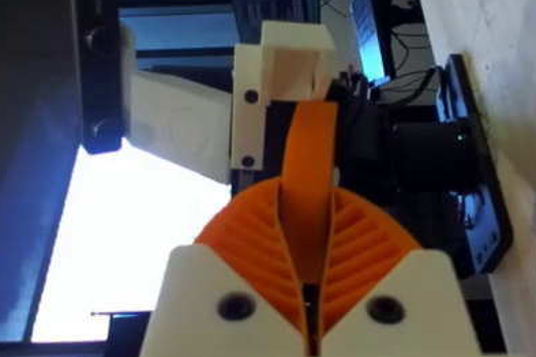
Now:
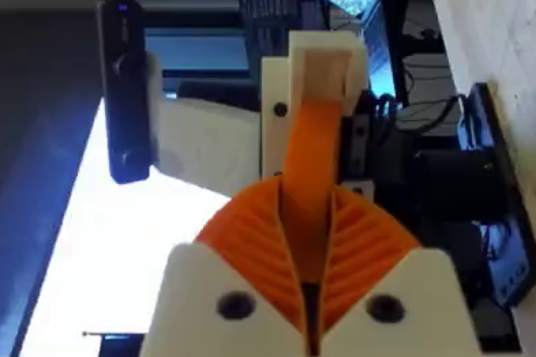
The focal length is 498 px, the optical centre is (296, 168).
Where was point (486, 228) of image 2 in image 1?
[462, 198]
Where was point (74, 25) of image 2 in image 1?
[64, 7]
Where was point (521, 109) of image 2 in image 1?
[492, 80]
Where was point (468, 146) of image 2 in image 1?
[445, 117]
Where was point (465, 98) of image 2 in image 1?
[442, 70]
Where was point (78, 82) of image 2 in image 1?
[71, 66]
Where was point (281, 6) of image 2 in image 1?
out of view
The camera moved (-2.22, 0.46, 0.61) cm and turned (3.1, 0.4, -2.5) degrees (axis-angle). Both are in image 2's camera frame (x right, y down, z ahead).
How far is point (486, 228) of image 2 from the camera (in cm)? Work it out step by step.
Same point in image 1: (462, 198)
Lens distortion: small
Without the rotation = (462, 198) rotated by (-3.1, -0.4, 2.5) degrees = (457, 232)
Disparity in x = 457 - 486 = -29 px
Pixels from centre = 457 - 296 = 161 px
Depth = (focal length × move right - pixels from centre × move ahead) / disparity = (498 × (-2.22) - 161 × 0.61) / (-29) = (-1105.56 - 98.21) / (-29) = -1203.77 / (-29) = 41.5 cm
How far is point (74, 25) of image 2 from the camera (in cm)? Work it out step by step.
Same point in image 1: (64, 7)
Lens distortion: small
Without the rotation = (64, 7) rotated by (-3.1, -0.4, 2.5) degrees = (70, 26)
Disparity in x = 70 - 74 = -4 px, too small to triangulate
Depth ≈ 217.4 cm
